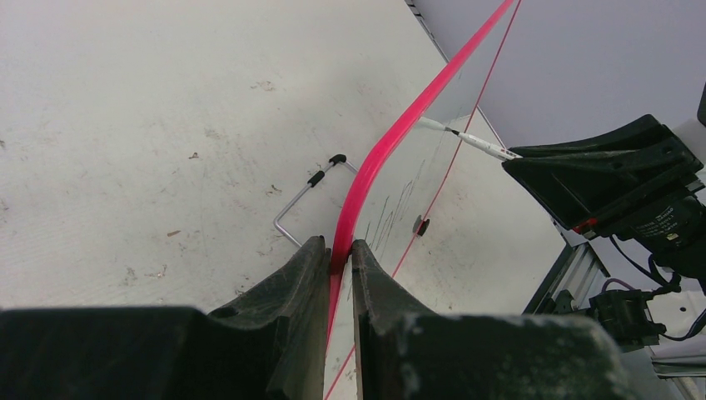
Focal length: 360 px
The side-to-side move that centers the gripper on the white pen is 13.2cm to the right.
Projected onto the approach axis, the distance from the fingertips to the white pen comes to 16.8cm.
